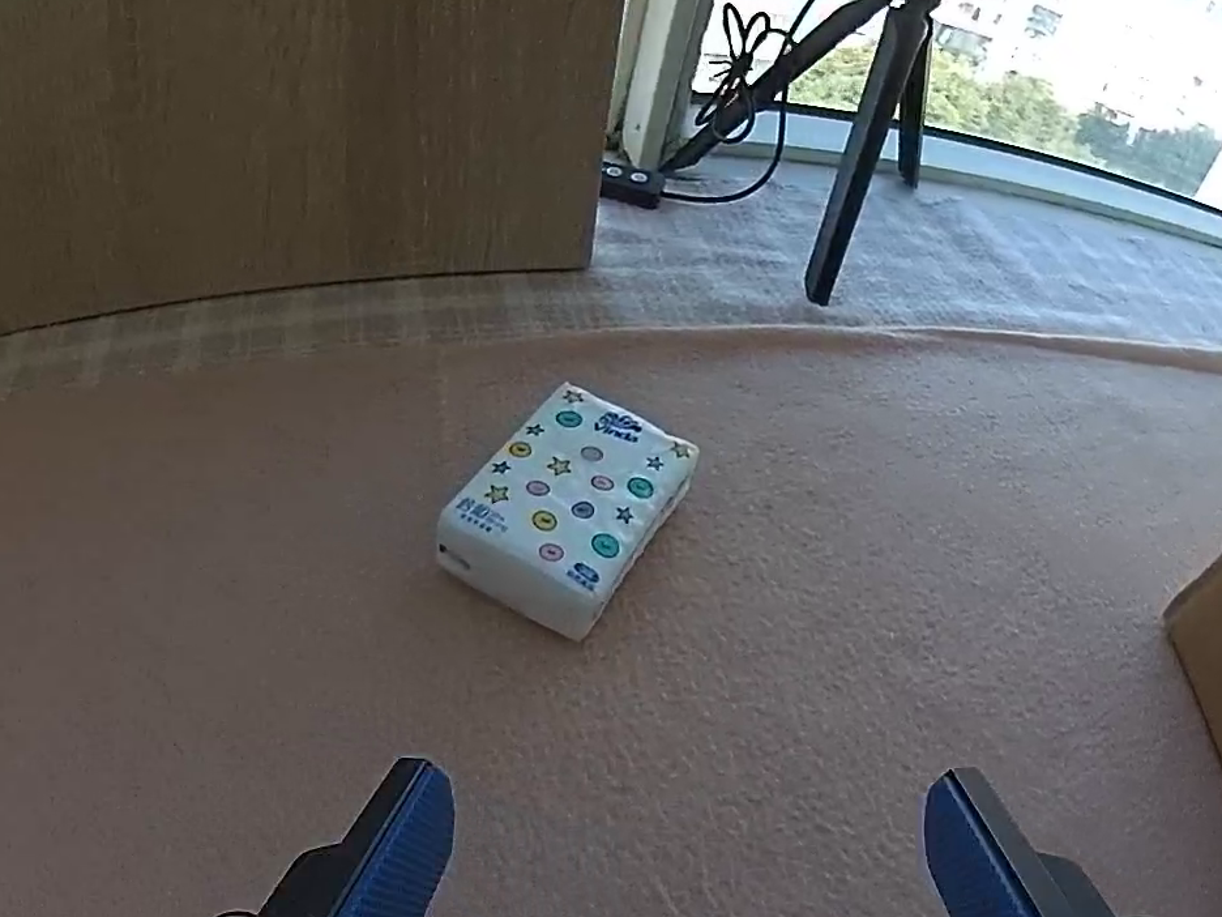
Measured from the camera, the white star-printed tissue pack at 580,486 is 23.9 cm away.
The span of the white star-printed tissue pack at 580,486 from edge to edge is 5.6 cm.
